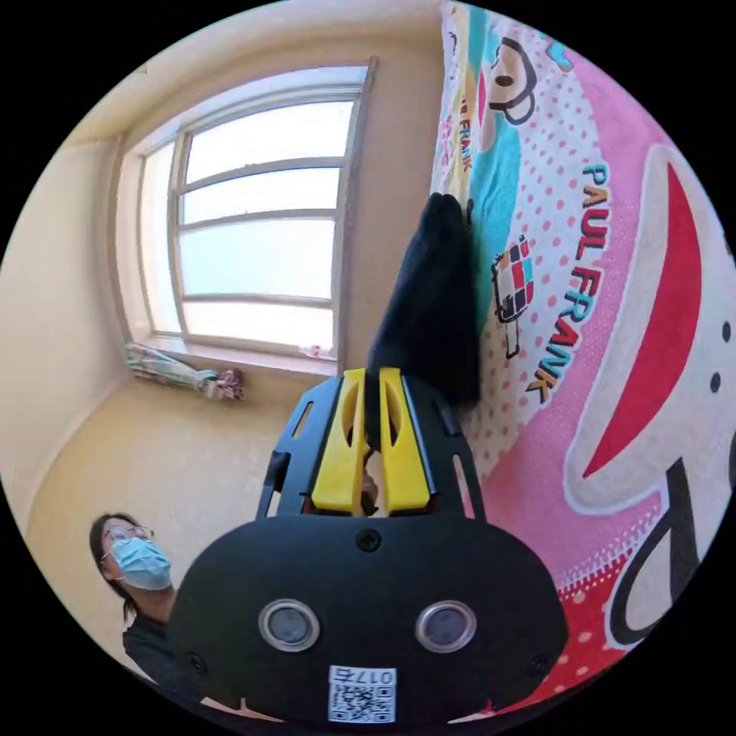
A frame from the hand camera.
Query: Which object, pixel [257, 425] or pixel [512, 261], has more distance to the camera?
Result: Pixel [257, 425] is further.
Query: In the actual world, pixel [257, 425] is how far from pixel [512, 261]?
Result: About 148.8 centimeters, straight-line.
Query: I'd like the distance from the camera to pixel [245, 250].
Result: About 112.5 centimeters from the camera.
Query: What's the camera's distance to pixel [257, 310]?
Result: It's about 134.0 centimeters away.
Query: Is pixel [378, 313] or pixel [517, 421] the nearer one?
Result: Pixel [517, 421], it seems.
